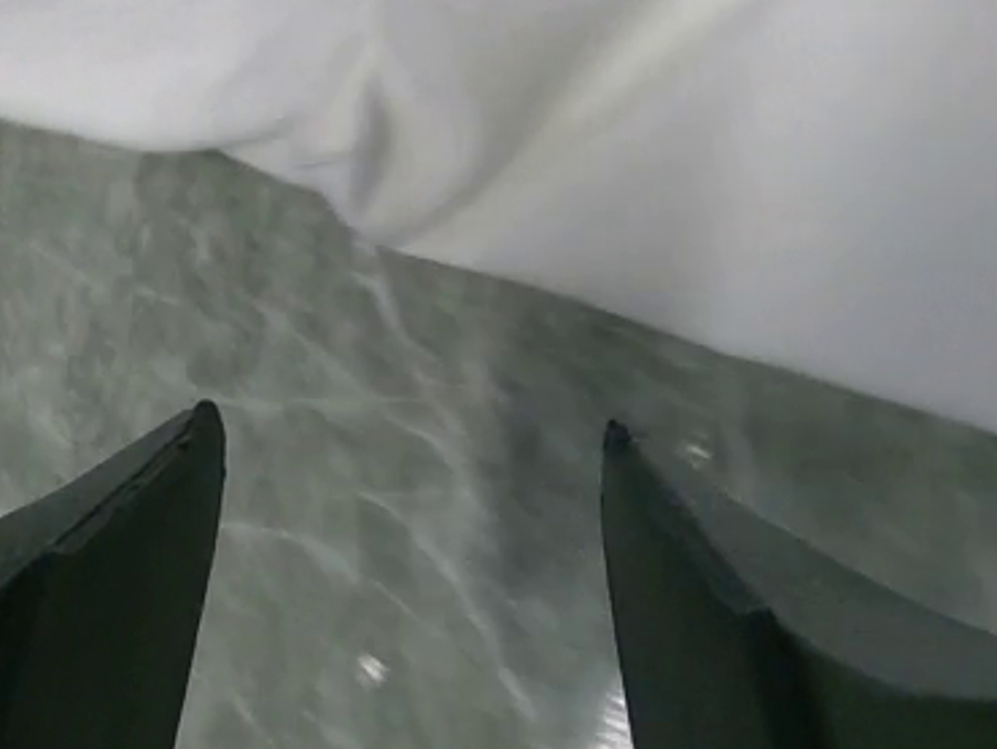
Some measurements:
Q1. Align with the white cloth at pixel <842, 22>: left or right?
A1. right

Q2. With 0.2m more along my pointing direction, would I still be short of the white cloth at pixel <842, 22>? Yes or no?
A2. no

